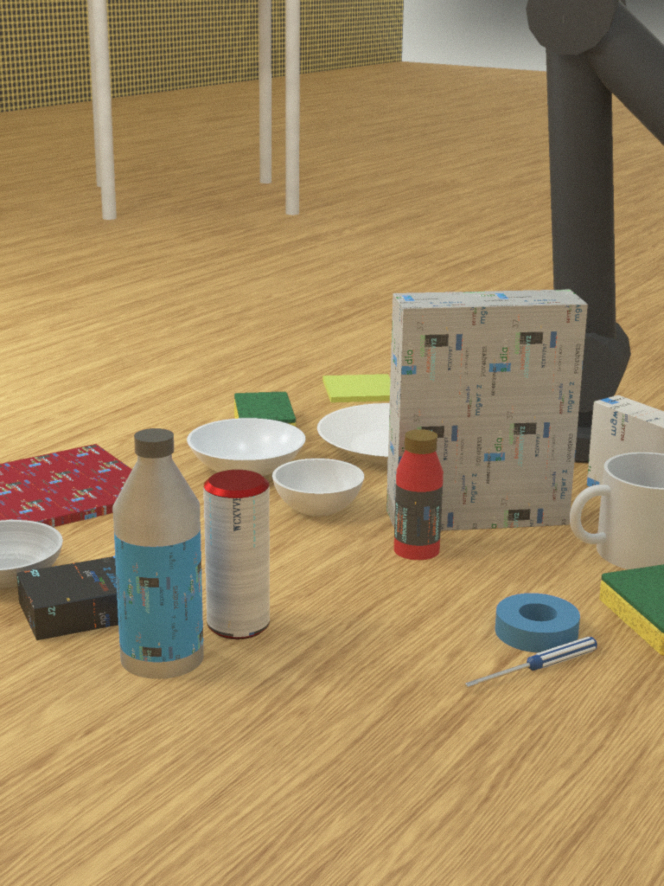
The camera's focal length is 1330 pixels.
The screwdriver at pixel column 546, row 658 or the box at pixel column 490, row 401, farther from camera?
The box
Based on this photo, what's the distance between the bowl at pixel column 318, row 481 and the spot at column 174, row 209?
1.56 m
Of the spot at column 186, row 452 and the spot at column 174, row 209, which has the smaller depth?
The spot at column 186, row 452
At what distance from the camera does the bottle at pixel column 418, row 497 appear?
1.22 m
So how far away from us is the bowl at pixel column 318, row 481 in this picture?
1.38 m
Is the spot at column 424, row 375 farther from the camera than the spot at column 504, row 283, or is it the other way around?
The spot at column 504, row 283
